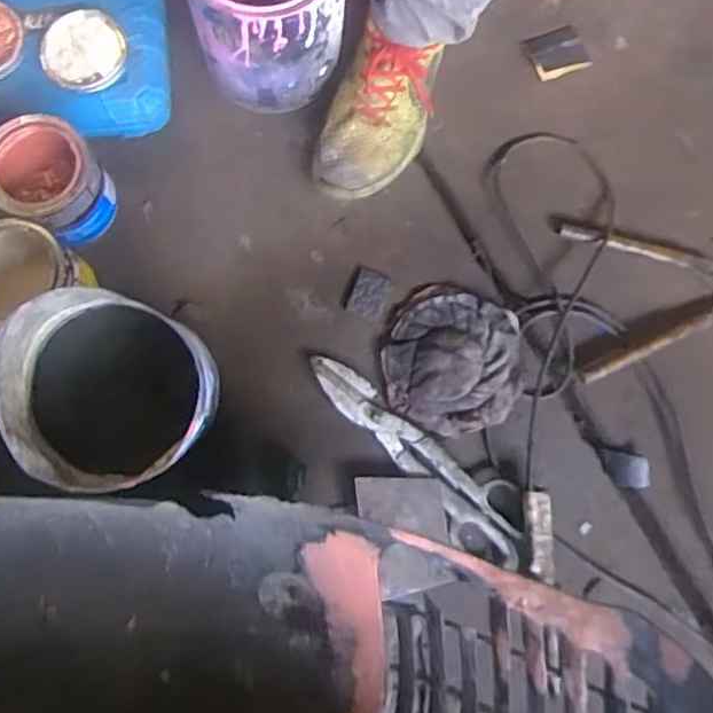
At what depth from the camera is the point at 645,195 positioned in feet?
2.601

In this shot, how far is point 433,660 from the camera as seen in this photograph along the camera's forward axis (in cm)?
61.7

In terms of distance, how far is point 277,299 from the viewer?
750mm

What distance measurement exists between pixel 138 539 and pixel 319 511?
201mm

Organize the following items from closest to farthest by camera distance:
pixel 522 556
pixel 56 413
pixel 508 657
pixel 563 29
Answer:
pixel 508 657 < pixel 56 413 < pixel 522 556 < pixel 563 29

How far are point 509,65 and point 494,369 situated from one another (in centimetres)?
36.7

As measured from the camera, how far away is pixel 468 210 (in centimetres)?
79.3

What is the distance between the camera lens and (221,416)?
0.732 meters

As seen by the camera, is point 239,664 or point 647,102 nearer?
point 239,664

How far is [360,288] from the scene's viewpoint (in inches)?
30.11

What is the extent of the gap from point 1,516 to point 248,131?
18.53 inches

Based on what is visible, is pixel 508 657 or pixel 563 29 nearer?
pixel 508 657

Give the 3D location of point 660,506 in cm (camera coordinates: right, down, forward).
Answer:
(31.2, 14.7, 76.1)

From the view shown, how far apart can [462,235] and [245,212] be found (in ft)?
0.819

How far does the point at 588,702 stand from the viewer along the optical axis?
0.527 m

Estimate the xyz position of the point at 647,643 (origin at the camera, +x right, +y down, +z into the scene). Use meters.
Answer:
(0.186, 0.180, 0.488)

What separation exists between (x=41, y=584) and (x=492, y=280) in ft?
1.832

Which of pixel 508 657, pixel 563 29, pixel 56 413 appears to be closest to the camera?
pixel 508 657

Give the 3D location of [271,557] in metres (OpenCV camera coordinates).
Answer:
(-0.080, 0.176, 0.650)

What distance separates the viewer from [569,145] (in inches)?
31.42

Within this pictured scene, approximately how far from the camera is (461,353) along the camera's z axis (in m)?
0.751

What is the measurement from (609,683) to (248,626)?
32.2 cm

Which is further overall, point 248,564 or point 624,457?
point 624,457
